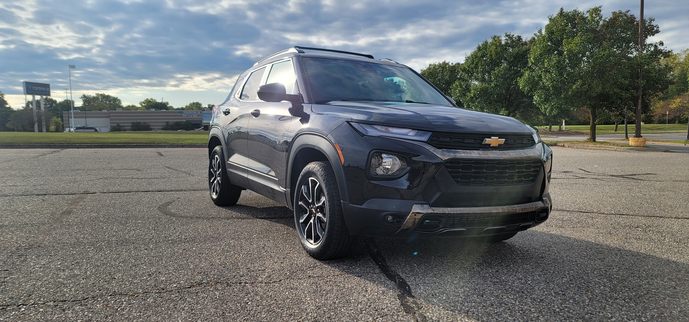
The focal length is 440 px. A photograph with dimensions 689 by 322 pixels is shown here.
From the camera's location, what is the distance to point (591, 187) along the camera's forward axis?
7.79m

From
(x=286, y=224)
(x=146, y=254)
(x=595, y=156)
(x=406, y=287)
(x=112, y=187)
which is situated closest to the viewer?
(x=406, y=287)

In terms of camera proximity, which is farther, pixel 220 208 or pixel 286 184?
pixel 220 208

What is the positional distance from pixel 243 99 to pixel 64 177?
5213mm

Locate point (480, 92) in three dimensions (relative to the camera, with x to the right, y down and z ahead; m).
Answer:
(11.26, -5.63, 36.62)

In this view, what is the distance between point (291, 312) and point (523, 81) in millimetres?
27283

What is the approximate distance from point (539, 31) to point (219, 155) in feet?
92.0

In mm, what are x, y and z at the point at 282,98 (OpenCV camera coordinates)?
(-564, -575, 4051)

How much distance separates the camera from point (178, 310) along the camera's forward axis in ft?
8.50

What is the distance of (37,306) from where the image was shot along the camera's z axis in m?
2.63

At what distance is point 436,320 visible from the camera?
2492 millimetres

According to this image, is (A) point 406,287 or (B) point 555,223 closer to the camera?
(A) point 406,287

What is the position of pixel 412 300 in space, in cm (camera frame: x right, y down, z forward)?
(43, 88, 278)

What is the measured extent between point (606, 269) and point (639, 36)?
23385 millimetres

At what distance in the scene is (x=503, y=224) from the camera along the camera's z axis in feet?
10.4

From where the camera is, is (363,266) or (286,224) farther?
(286,224)

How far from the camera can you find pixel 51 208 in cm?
557

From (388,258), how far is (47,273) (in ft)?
8.36

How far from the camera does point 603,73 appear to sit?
22.9 meters

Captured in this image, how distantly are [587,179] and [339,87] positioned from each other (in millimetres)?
6974

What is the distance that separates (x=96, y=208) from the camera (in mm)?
5652

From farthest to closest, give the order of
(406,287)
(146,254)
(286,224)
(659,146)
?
(659,146) → (286,224) → (146,254) → (406,287)

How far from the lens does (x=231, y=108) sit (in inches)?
221
